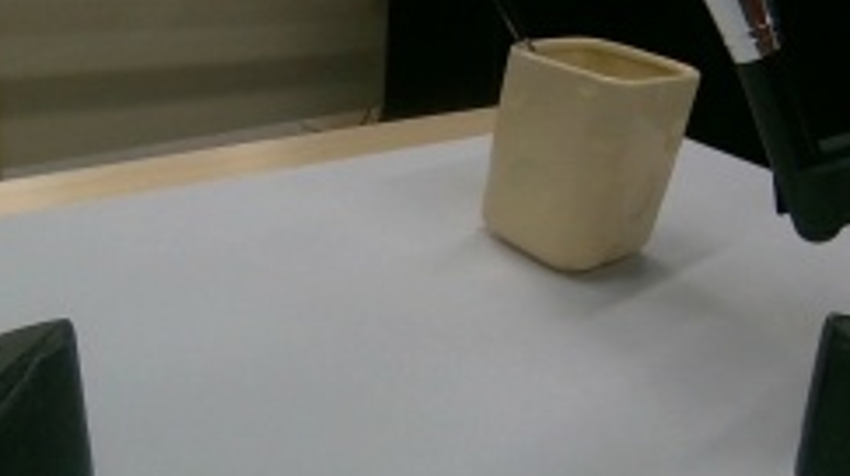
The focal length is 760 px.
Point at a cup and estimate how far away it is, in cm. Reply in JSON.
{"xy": [589, 148], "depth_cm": 37.7}
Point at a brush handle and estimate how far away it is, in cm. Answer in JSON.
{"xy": [753, 36], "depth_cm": 25.4}
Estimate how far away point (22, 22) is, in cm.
138.4
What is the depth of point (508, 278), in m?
0.410
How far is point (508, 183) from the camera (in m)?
0.421
